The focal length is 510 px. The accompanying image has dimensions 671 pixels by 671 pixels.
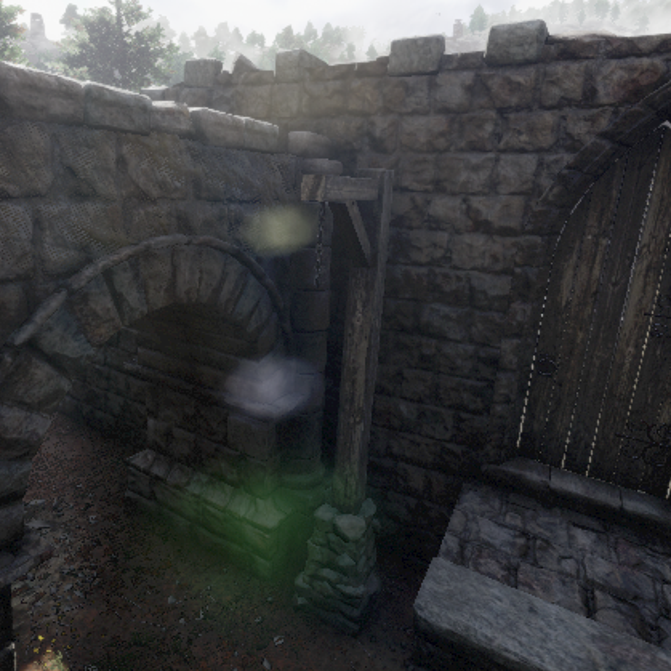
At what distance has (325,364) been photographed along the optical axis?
646 cm

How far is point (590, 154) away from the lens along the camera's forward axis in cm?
508

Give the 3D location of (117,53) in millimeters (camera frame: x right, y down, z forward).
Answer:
(-9159, -11870, 19811)

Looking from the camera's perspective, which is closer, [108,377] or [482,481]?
[482,481]

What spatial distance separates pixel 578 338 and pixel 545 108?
7.98 ft

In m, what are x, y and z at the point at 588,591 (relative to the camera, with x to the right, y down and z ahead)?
(2.13, 2.17, 4.87)

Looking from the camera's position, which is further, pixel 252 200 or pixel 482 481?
pixel 482 481

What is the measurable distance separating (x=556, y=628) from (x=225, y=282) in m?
3.86

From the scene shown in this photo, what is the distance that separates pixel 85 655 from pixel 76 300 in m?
3.74

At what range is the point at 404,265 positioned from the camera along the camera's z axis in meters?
6.07

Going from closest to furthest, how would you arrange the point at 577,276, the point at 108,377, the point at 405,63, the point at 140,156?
the point at 140,156, the point at 405,63, the point at 577,276, the point at 108,377

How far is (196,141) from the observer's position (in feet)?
13.2

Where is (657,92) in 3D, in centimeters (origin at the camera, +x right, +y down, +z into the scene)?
(278, -214, 469)

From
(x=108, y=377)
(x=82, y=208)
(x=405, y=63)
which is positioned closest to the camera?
(x=82, y=208)

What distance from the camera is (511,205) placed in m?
5.46

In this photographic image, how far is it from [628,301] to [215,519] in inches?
206

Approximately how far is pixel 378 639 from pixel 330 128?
569cm

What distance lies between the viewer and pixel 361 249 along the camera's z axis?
470 cm

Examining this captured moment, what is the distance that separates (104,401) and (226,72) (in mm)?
5768

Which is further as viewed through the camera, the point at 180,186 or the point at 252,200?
the point at 252,200

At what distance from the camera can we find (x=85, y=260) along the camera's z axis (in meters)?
3.32

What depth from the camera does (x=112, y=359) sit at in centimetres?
838

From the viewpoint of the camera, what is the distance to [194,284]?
4.32m
